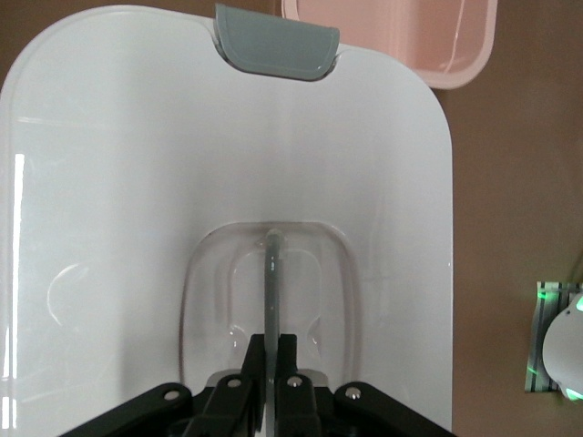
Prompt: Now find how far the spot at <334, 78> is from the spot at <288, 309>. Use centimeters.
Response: Looks like 12.8 cm.

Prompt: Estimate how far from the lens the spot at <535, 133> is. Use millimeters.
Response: I'd estimate 570 mm.

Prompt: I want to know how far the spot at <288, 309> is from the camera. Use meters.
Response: The spot at <288, 309> sits about 0.194 m away.

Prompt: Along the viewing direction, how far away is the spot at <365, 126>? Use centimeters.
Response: It's 19.5 cm away.

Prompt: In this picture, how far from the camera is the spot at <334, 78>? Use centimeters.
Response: Close to 19.1 cm.

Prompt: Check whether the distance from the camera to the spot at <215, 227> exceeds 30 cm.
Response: No.

